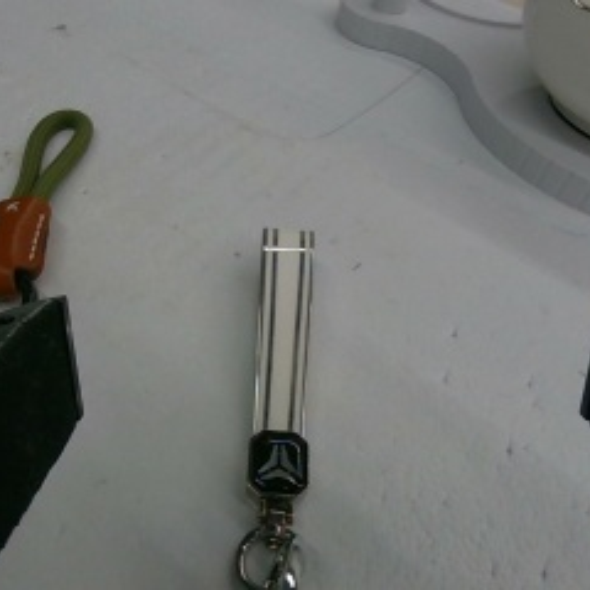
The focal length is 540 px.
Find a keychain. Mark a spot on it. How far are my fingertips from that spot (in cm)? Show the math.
Where the fingertips would meet: at (314, 335), depth: about 11.2 cm
Keychain: at (279, 451), depth: about 14.4 cm
Forward = object depth - fingertip depth = 14.4 - 11.2 = 3.2 cm
Right of the fingertips: about -0.7 cm
Down from the fingertips: about 3.4 cm
Distance = sqrt(forward^2 + right^2 + down^2) = sqrt(3.2^2 + (-0.7)^2 + 3.4^2) = 4.7 cm
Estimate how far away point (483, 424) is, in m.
0.16
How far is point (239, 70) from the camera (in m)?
0.28
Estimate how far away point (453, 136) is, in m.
0.26
